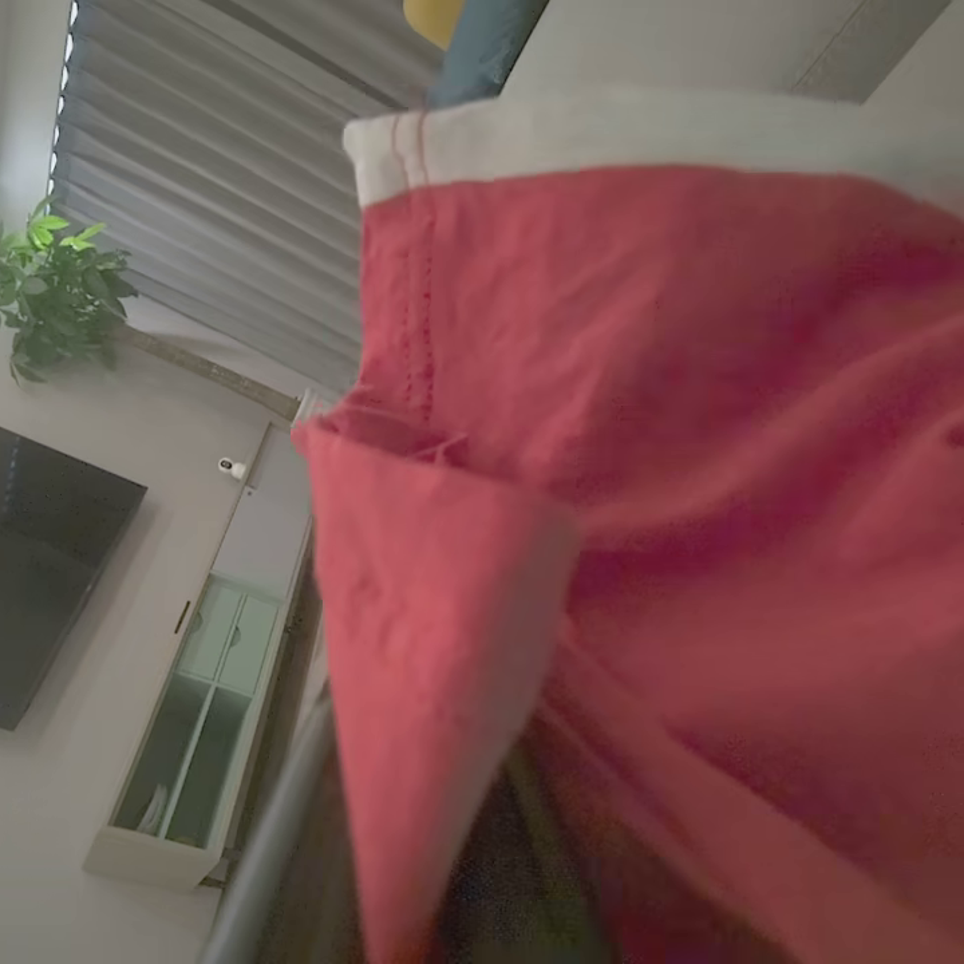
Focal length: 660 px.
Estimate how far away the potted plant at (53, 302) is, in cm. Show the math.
True size ≈ 76.3 cm
Edges: (31, 380), (75, 231)
Size in the image = √((75 − 31)² + (380 − 231)²) = 155 px
Distance = focal length × true size / size in the image = 660 × 76.3 / 155 = 324.9 cm
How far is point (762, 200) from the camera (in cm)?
12.5
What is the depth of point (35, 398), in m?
3.11
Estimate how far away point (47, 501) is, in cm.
272.9
